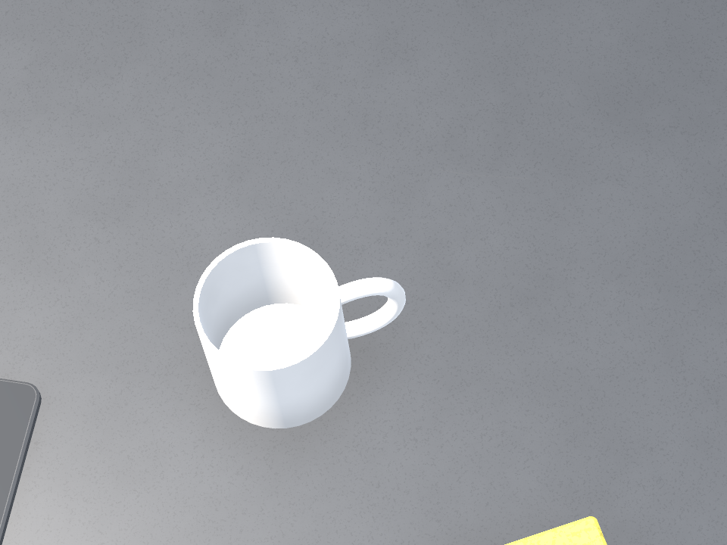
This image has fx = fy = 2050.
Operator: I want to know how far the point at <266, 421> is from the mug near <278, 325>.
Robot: around 0.063 m
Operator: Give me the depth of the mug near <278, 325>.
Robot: around 1.199 m
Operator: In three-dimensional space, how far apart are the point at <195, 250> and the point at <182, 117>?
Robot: around 0.093 m
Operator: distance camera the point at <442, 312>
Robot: around 1.199 m
